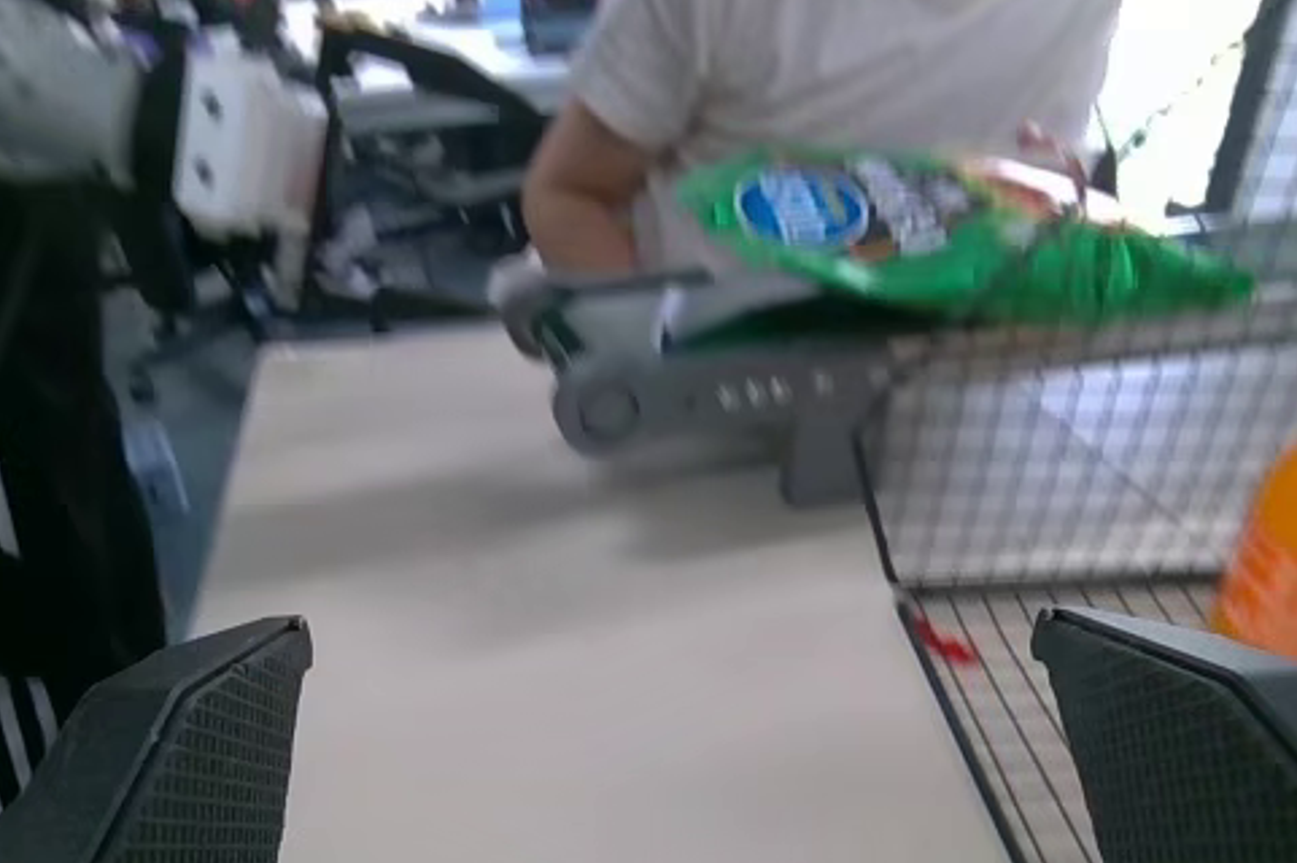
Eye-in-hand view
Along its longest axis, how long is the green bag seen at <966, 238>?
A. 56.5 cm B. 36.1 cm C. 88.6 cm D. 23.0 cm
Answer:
D.
